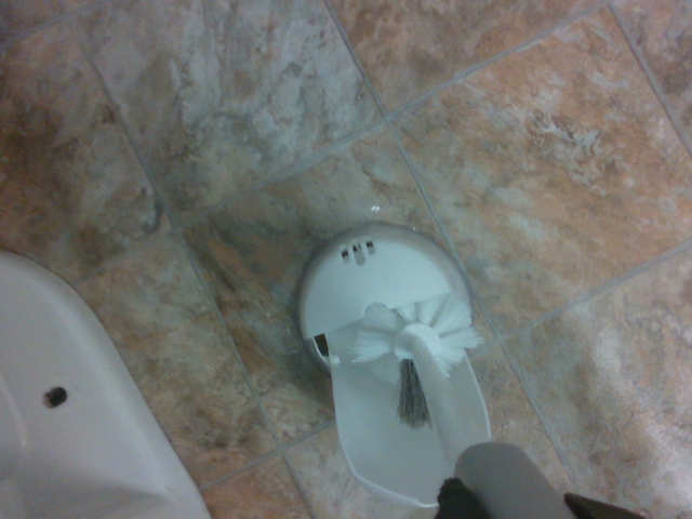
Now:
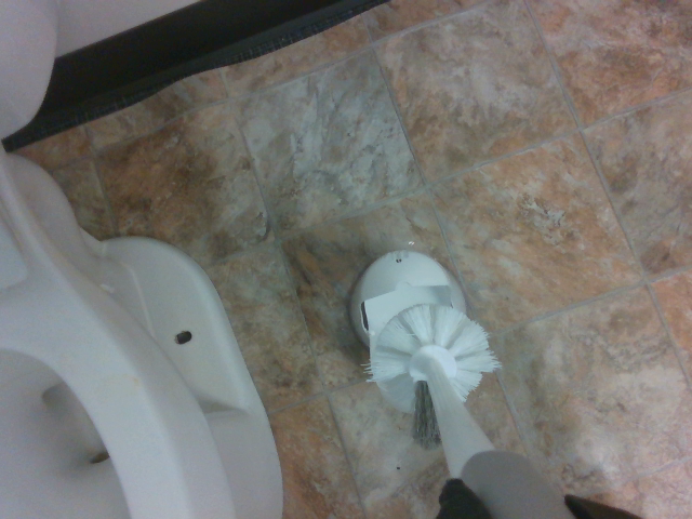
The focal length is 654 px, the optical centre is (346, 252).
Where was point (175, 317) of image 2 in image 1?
[38, 368]
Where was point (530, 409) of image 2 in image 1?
[578, 432]
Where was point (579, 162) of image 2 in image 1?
[614, 52]
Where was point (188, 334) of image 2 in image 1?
[62, 392]
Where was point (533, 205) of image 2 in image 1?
[551, 128]
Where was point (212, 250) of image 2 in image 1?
[79, 256]
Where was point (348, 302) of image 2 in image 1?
[295, 310]
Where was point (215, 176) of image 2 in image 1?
[63, 140]
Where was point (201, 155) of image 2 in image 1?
[37, 111]
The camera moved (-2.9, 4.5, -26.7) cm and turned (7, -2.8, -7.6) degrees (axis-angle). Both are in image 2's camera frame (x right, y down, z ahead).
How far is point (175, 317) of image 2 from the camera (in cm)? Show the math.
In image 1: (38, 368)
Lens distortion: small
Without the rotation = (38, 368) rotated by (-7, 2.8, 7.6) degrees = (51, 408)
Parallax in x = 51 − 175 = -124 px
Pixels from centre = 51 − 346 = -295 px
Depth = (focal length × move right − pixels from centre × move ahead) / parallax = (654 × (-2.9) − (-295) × (-26.7)) / (-124) = (-1896.6 − 7876.5) / (-124) = -9773.1 / (-124) = 78.8 cm
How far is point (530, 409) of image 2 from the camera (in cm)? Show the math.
In image 1: (578, 432)
Lens distortion: small
Without the rotation = (578, 432) rotated by (-7, 2.8, 7.6) degrees = (593, 559)
Parallax in y = 559 − 409 = 150 px
Pixels from centre = 559 − 252 = 307 px
Depth = (focal length × move down − pixels from centre × move ahead) / parallax = (654 × 4.5 − 307 × (-26.7)) / 150 = (2943 − (-8196.9)) / 150 = 11139.9 / 150 = 74.3 cm
